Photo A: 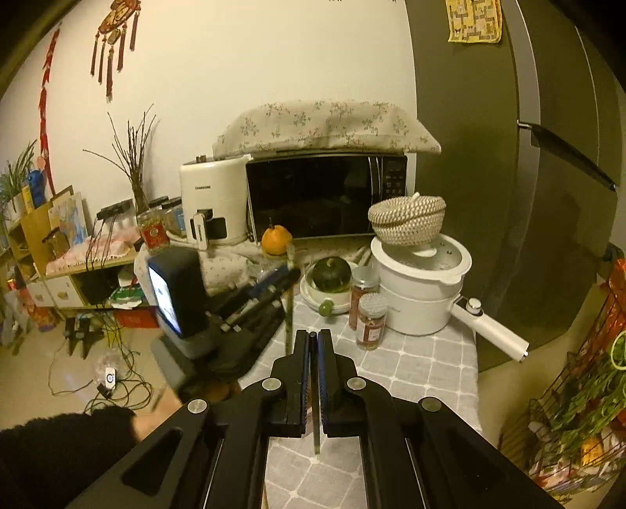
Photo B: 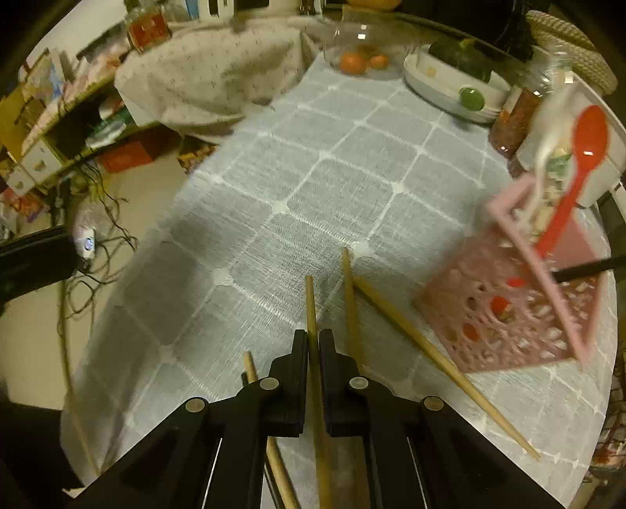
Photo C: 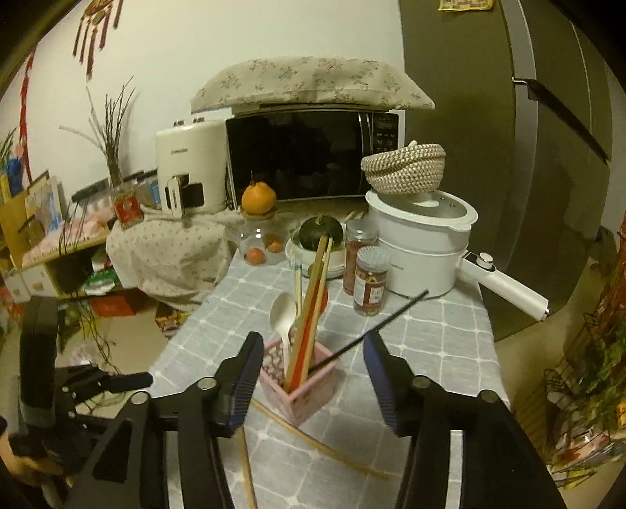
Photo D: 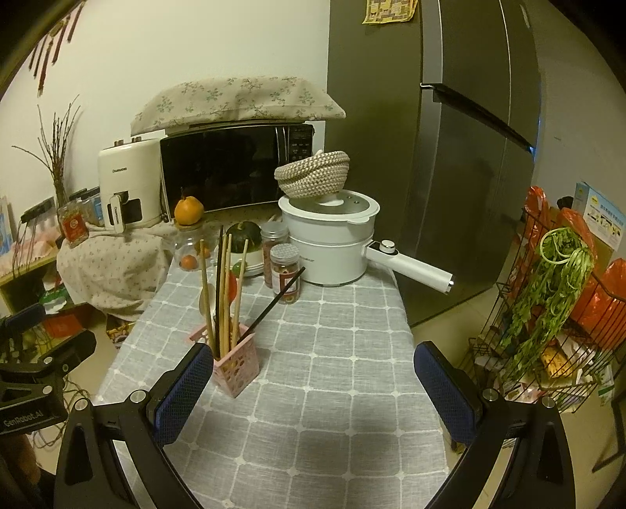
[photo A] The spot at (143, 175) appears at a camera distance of thirty-two inches.
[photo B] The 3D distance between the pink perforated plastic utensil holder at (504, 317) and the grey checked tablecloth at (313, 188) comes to six inches.
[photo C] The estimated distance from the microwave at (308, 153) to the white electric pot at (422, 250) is fourteen inches.
